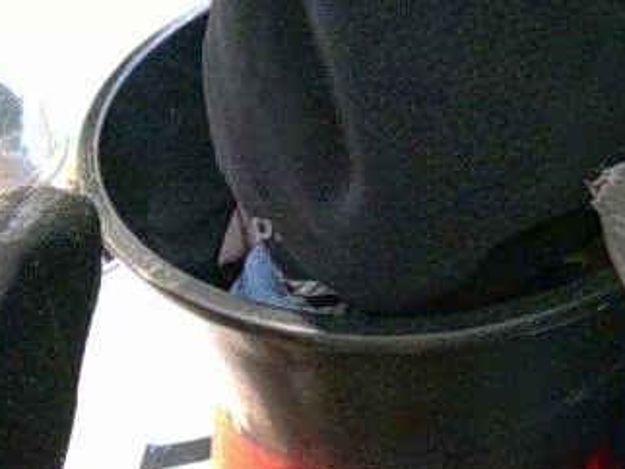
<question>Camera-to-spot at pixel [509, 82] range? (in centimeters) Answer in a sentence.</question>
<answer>I'd estimate 18.7 centimetres.</answer>
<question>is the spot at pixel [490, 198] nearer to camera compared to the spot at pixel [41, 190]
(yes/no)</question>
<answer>No.</answer>
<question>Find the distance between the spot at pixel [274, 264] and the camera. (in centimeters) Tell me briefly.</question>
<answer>Approximately 35.0 centimetres.</answer>
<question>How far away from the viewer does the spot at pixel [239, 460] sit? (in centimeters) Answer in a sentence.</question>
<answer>Its depth is about 48.9 centimetres.</answer>
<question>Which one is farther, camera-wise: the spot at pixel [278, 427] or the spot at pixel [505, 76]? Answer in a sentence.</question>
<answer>That's the spot at pixel [278, 427].</answer>
